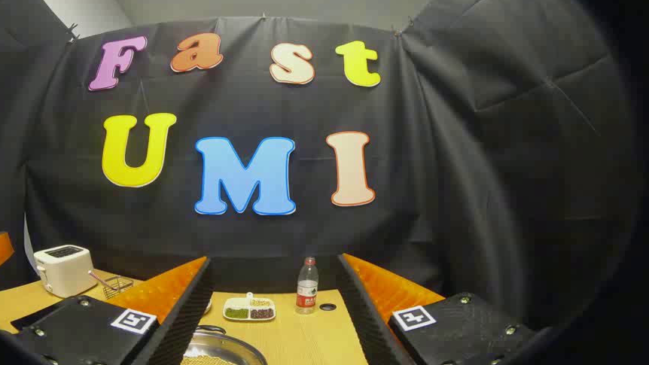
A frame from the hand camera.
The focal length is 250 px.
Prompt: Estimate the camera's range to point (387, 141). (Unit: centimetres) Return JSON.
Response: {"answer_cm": 94.3}

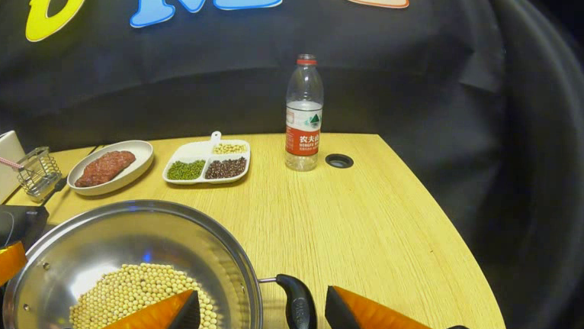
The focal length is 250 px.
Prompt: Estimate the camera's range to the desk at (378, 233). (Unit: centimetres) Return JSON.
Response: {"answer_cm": 30.3}

